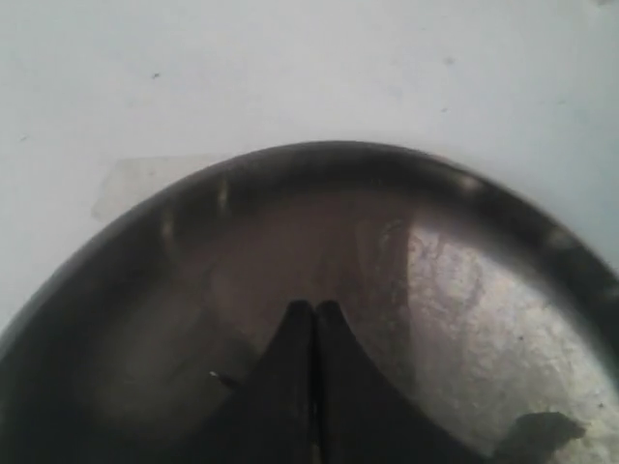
[request] Give me the depth of point (500, 346). (Unit: mm) Reply in plain English.
[reply] Maybe 167 millimetres.
[request] What's the camera depth reading for point (603, 14)? (Unit: mm) Reply in plain English.
[reply] Close to 327 millimetres.
[request] What is the depth value of point (353, 277)? (Unit: mm) Reply in plain English.
[reply] About 155 millimetres.
[request] Next, the distance between point (552, 212) and point (427, 14). (Unit: mm) Reply in plain English.
[reply] The distance is about 115 millimetres.
[request] Quick one: depth of point (471, 123)? (Unit: mm) Reply in plain English.
[reply] The camera is 220 millimetres from point (471, 123).
[request] distance camera point (427, 14)
(Unit: mm) Reply in plain English.
[reply] Roughly 244 millimetres from the viewpoint.
[request] What's the spatial distance between point (603, 14) and point (500, 346)? (Unit: mm) Reply in plain English.
[reply] roughly 276 millimetres
